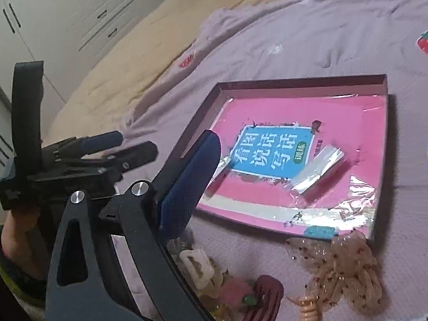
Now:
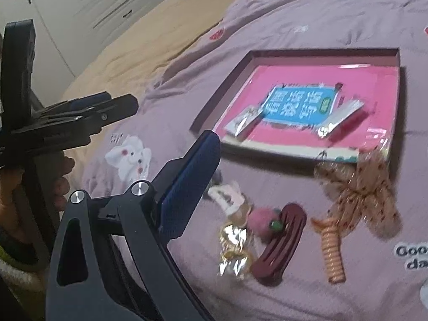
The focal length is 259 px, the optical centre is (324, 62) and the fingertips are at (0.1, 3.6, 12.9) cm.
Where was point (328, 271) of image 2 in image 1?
out of view
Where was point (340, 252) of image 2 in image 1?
out of view
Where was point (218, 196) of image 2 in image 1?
[189, 263]
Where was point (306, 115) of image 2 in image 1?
[278, 165]
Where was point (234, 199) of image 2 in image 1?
[203, 269]
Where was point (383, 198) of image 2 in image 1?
[365, 281]
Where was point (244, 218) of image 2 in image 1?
[216, 290]
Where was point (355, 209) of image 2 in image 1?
[336, 286]
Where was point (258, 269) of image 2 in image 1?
out of view
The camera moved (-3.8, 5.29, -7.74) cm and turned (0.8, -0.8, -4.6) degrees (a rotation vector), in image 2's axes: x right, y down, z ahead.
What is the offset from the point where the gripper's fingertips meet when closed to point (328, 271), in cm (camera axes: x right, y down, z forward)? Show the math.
Match in image 1: out of view, so can't triangulate
Depth by eye ≈ 19.9 cm
Right of the camera ≈ 0.4 cm
Down from the camera ≈ 21.1 cm
Offset = (right, down, depth) − fingertips = (0.4, 21.1, 19.9) − (0.1, 3.6, 12.9) = (0.3, 17.5, 7.0) cm
Would closing now pinch that exact spot? no
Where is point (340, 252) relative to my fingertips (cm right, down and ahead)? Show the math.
Match in image 1: out of view, so can't triangulate
Depth by eye ≈ 22.0 cm
Right of the camera ≈ 1.8 cm
Down from the camera ≈ 20.1 cm
Offset = (right, down, depth) − fingertips = (1.8, 20.1, 22.0) − (0.1, 3.6, 12.9) = (1.7, 16.5, 9.1) cm
Would closing now pinch that exact spot? no
